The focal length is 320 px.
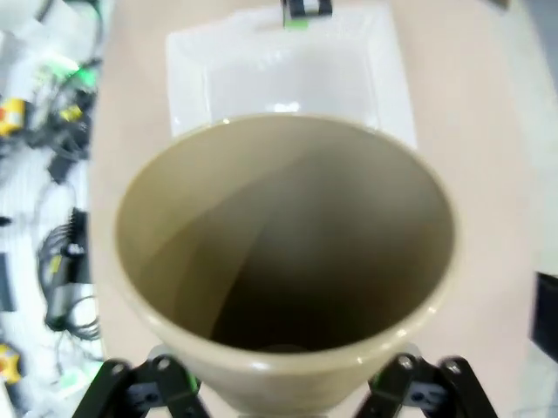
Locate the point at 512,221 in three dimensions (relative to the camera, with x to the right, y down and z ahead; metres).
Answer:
(0.285, 0.005, 0.322)

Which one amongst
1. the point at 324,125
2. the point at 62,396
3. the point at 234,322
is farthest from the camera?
the point at 62,396

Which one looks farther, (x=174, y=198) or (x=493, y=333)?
(x=493, y=333)

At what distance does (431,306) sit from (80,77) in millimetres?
715

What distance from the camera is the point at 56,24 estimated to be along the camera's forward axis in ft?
1.33

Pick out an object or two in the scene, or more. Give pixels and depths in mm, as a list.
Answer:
- blurred basket (187,62): 368 mm
- cup (288,260): 155 mm

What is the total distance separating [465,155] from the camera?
33.1 centimetres

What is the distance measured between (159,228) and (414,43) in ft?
1.29

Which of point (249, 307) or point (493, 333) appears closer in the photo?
point (249, 307)

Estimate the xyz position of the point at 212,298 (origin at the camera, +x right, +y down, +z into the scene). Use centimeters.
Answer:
(-3.4, 3.8, 14.5)

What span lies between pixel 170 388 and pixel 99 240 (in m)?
0.36

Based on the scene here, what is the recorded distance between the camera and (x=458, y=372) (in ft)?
0.27

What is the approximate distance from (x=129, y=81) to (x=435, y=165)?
41.5cm

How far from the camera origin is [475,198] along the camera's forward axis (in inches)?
12.95

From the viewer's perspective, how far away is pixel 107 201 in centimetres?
37.7

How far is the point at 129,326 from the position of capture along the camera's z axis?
37.1cm

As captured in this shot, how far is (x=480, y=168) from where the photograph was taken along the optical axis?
1.078 feet

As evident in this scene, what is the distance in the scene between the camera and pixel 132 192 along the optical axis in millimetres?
89
